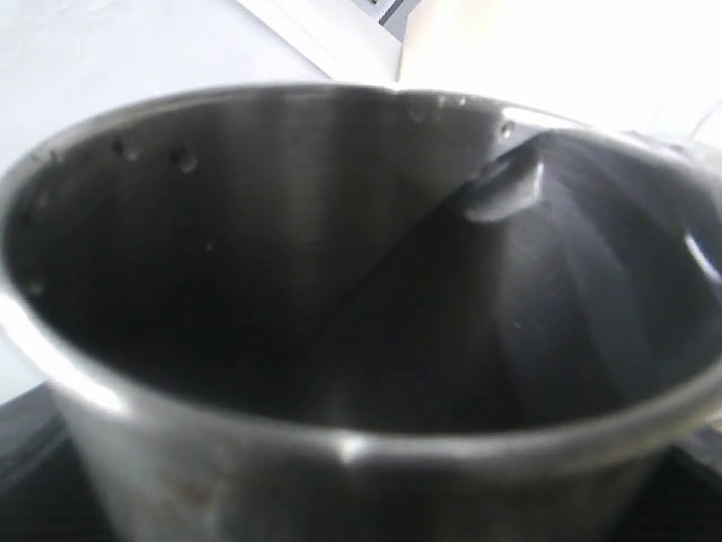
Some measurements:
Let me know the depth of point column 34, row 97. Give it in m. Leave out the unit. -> 0.484
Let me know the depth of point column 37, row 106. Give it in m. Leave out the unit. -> 0.482
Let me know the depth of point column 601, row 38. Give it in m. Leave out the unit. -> 0.426
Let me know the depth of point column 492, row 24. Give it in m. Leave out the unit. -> 0.607
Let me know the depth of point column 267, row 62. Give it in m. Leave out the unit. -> 0.682
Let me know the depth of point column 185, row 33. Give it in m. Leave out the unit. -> 0.620
